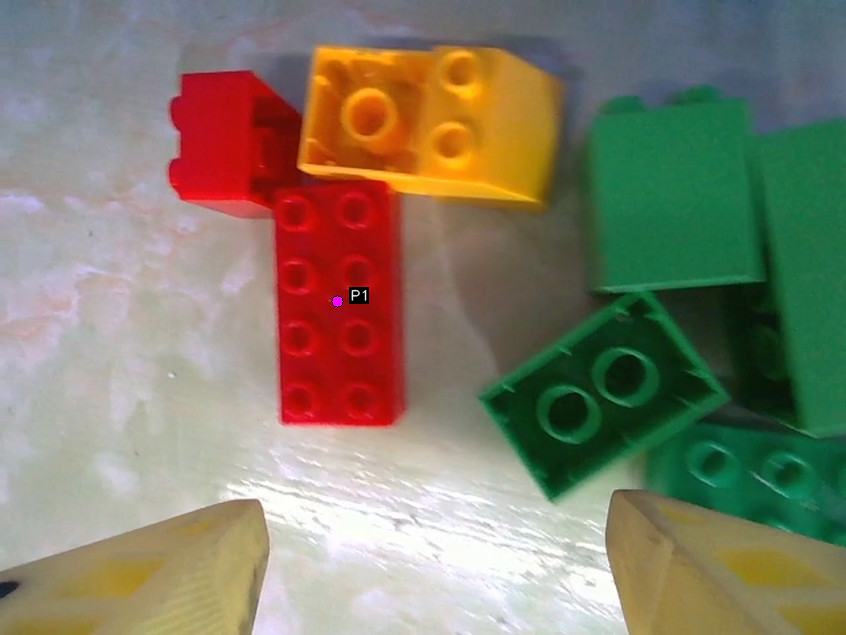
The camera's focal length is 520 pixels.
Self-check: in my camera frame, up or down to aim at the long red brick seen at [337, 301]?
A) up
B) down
A

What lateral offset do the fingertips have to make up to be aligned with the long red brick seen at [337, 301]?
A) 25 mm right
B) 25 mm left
B

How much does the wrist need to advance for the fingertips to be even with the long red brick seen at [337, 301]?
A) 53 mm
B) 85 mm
A

